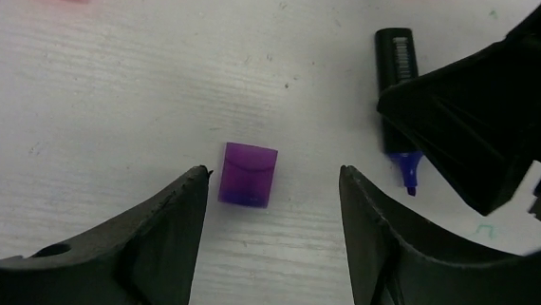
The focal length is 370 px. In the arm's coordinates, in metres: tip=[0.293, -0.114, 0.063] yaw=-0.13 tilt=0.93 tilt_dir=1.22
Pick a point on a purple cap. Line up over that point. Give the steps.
Purple cap: pixel (248, 172)
Going straight down, the gripper lands at: (259, 167)
Offset right in the image ~ -0.006 m
Offset up in the image ~ -0.002 m
Image right, in the arm's axes = (cos(yaw), sin(yaw)) = (cos(-0.13), sin(-0.13)) = (0.992, -0.130)
Image up, in the arm's axes = (-sin(yaw), cos(yaw)) = (0.130, 0.992)
Move = offset right * image right + offset up * image up = -0.006 * (0.992, -0.130) + (-0.002) * (0.130, 0.992) = (-0.006, -0.001) m
New position = tip + move = (0.293, -0.114) + (-0.006, -0.001) = (0.287, -0.115) m
Length of the move = sqrt((-0.006)**2 + (-0.001)**2) = 0.006 m
Lined up already (within 0.02 m)? 0.006 < 0.02, so yes
